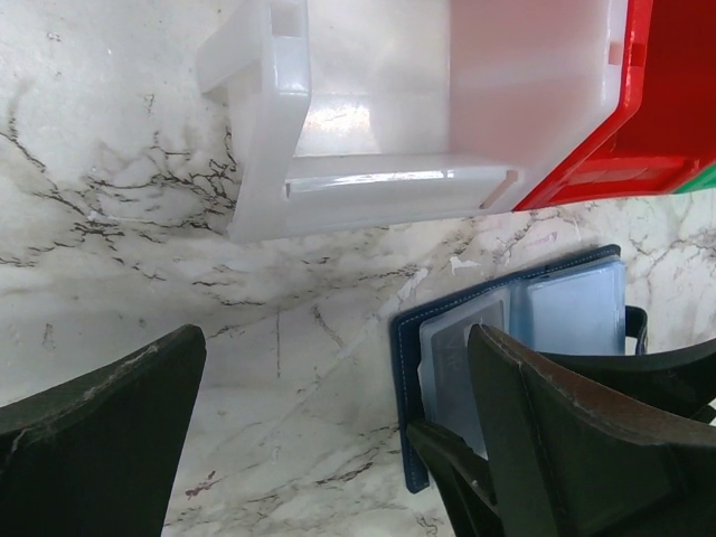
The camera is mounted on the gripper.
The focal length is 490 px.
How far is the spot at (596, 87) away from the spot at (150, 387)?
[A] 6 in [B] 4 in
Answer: A
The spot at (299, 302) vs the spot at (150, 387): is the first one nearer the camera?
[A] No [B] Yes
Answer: A
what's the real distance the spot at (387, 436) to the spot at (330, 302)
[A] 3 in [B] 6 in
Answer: A
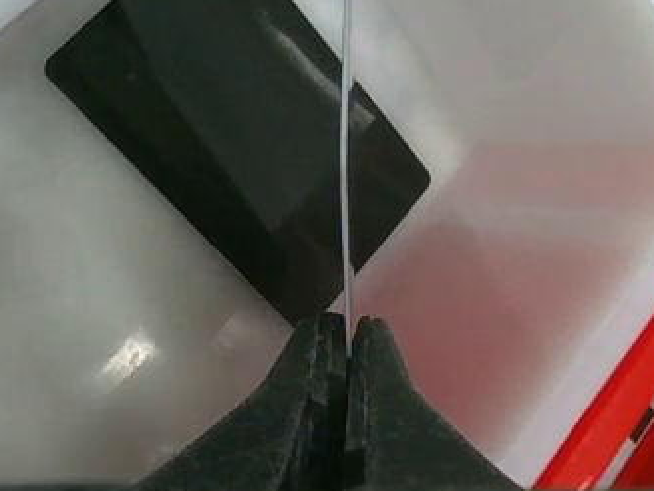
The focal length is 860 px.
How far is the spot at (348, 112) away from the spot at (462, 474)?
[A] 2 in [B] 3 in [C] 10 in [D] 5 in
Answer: D
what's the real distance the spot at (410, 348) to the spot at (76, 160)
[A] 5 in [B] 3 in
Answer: B
